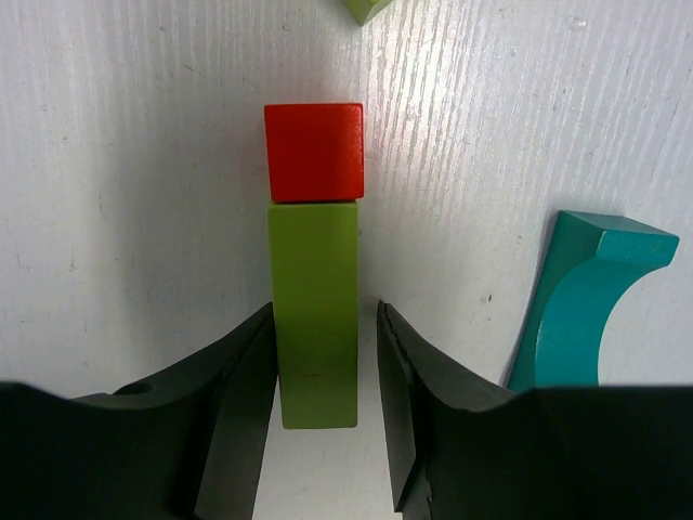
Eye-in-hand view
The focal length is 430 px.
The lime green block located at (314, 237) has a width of 2 cm.
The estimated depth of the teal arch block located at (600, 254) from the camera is 12 cm.
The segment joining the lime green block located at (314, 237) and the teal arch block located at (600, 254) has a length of 8 cm.
